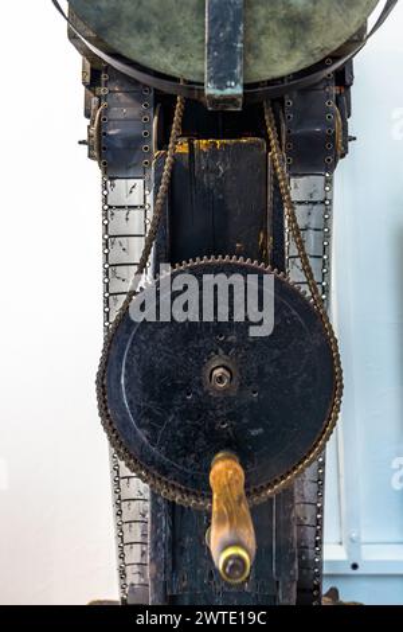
> Can you measure the toothed gear wheel at column 220, row 389 to the wooden crank handle at column 230, row 521?
[A] 77 mm
[B] 158 mm
B
> How far into the scene is the wooden crank handle at column 230, row 521, counting from the camera?
[A] 751 mm
[B] 1547 mm
[C] 3189 mm
A
> I wonder if the toothed gear wheel at column 220, row 389 is further away from the camera than the surface at column 89, row 182.
[A] Yes
[B] No
B
